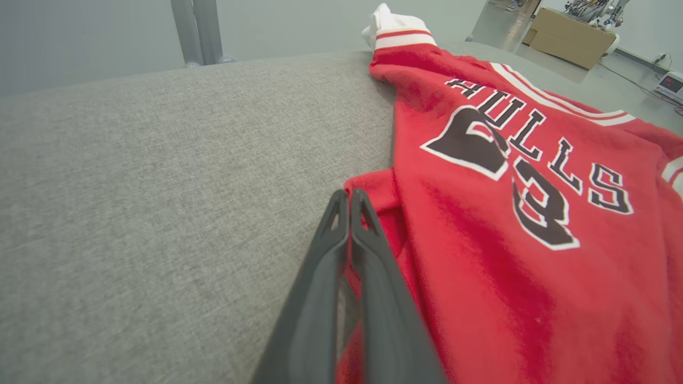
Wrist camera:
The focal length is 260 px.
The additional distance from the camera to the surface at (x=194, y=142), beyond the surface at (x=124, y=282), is 5.4 centimeters.
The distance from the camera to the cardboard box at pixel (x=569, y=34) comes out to 208.0 centimeters.
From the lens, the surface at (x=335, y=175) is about 13.7 centimeters away.
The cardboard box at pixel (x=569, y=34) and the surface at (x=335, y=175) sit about 299.0 centimeters from each other.
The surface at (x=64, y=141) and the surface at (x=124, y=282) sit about 9.8 centimeters from each other.
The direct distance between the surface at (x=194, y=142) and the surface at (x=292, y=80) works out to 10.5 centimeters.
